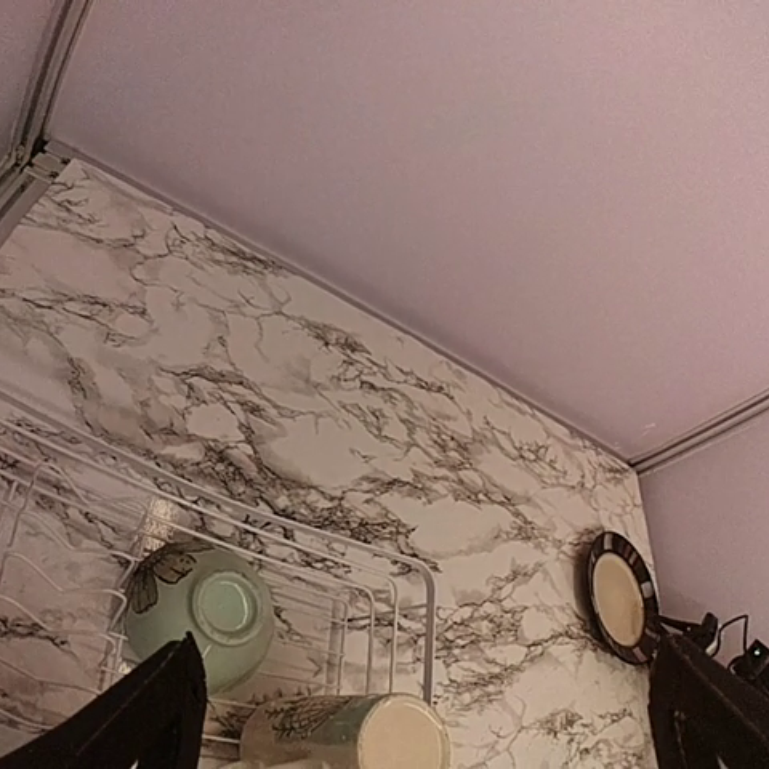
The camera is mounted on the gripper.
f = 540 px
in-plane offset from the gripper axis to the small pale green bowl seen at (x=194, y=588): 5.9 inches left and 6.3 inches down
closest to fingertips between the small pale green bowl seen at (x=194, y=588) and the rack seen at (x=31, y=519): small pale green bowl
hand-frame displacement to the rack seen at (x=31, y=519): 11.6 inches left, 5.3 inches down and 7.7 inches forward
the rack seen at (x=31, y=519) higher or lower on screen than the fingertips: higher
